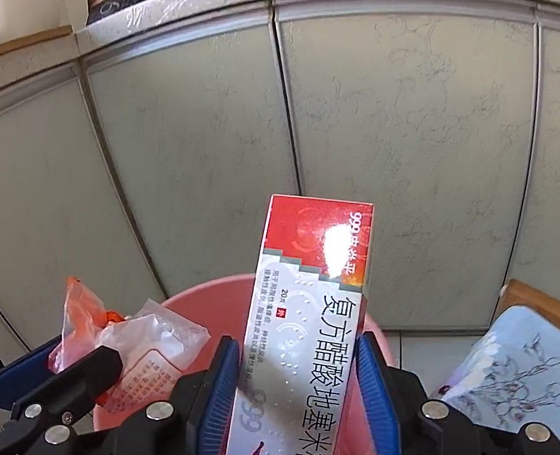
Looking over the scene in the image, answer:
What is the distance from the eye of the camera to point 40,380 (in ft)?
0.403

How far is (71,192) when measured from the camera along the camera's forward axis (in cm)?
56.8

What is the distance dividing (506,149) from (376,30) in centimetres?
27.6

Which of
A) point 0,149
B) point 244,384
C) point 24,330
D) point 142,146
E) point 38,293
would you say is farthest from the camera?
point 142,146

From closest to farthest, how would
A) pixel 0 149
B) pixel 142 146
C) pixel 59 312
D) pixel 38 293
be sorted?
pixel 0 149 → pixel 38 293 → pixel 59 312 → pixel 142 146

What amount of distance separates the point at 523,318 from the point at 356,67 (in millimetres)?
406

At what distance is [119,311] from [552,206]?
0.880 meters

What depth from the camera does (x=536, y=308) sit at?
9.07 inches

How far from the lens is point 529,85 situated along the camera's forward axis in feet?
1.348

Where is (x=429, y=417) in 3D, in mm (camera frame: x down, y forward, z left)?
(44, 68, -34)

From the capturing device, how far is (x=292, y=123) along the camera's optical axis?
1.807 feet

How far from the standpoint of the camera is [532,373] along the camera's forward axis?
0.185 m

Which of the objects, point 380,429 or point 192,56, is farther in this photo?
point 192,56

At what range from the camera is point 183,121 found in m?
0.588

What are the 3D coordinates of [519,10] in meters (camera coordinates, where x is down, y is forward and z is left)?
(-0.325, 0.354, -0.338)

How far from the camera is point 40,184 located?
19.47 inches

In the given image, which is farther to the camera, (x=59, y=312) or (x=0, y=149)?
(x=59, y=312)

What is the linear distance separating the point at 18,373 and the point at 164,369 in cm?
6.9

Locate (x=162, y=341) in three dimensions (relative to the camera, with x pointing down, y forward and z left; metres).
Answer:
(0.050, 0.145, 0.052)

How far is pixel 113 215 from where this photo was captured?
684 millimetres

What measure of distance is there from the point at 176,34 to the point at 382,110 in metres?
0.351

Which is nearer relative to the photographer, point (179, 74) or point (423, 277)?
point (179, 74)

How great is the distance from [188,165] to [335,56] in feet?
1.069
